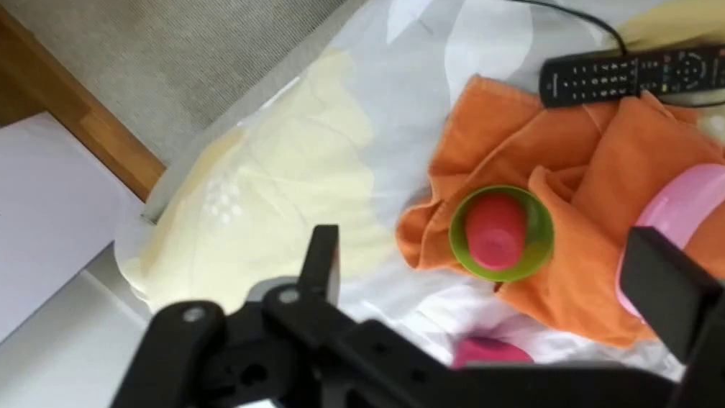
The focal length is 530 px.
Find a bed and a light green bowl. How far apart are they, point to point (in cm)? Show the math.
Bed: pixel (303, 180), depth ~ 64.8 cm
Light green bowl: pixel (540, 234), depth ~ 62.7 cm
Difference across the image ~ 29.2 cm
Depth difference = 64.8 - 62.7 = 2.1 cm
Straight-line distance = sqrt(difference across the image**2 + depth difference**2) = sqrt(29.2**2 + 2.1**2) = 29.3 cm
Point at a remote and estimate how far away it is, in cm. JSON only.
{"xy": [634, 75], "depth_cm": 58.9}
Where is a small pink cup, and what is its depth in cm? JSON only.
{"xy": [495, 229], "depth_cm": 57.6}
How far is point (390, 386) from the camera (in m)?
0.082
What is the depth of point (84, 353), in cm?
107.3
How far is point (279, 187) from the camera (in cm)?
65.1
